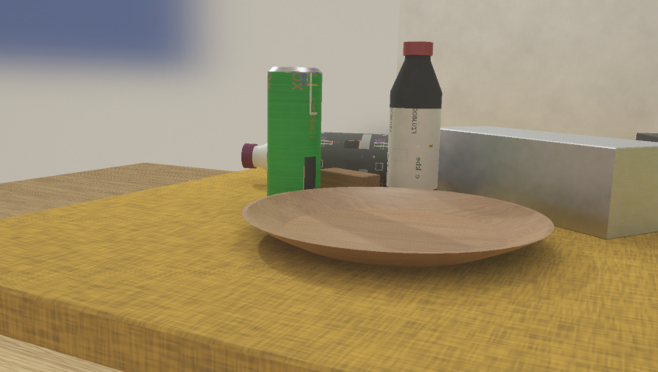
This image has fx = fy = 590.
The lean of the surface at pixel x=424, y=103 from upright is 0°.
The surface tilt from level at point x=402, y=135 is 90°.
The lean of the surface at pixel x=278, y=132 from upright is 0°.
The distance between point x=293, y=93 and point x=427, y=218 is 0.169 m.
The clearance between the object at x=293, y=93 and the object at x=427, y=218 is 0.010 m.
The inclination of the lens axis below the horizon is 9°.
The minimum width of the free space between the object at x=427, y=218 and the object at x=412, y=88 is 0.019 m.
